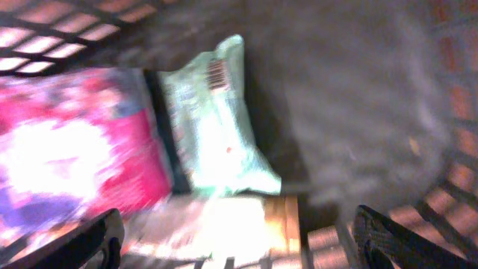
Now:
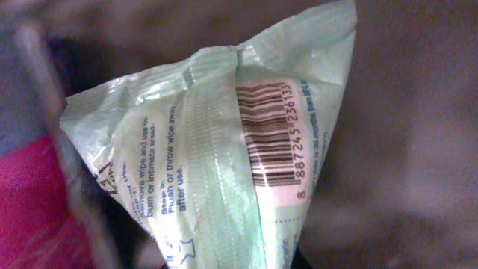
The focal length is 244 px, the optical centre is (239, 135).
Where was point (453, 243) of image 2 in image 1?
[321, 153]
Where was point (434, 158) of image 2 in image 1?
[305, 112]
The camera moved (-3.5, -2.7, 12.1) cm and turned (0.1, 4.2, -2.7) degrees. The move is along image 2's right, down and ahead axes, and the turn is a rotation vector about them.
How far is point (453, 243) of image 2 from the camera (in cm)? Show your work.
In image 1: (321, 153)
Lens distortion: small
Without the rotation = (321, 153) rotated by (-0.1, -4.2, 2.7) degrees = (301, 156)
Shift in x = 301 − 453 = -152 px
Pixels from centre = 301 − 239 = 62 px
Depth = (focal length × move right − pixels from centre × move ahead) ÷ shift = (244 × (-3.5) − 62 × 12.1) ÷ (-152) = (-854 − 750.2) ÷ (-152) = -1604.2 ÷ (-152) = 10.6 cm
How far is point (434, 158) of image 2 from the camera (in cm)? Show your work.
In image 1: (305, 112)
Lens distortion: small
Without the rotation = (305, 112) rotated by (-0.1, -4.2, 2.7) degrees = (287, 115)
Shift in x = 287 − 434 = -147 px
Pixels from centre = 287 − 239 = 48 px
Depth = (focal length × move right − pixels from centre × move ahead) ÷ shift = (244 × (-3.5) − 48 × 12.1) ÷ (-147) = (-854 − 580.8) ÷ (-147) = -1434.8 ÷ (-147) = 9.8 cm
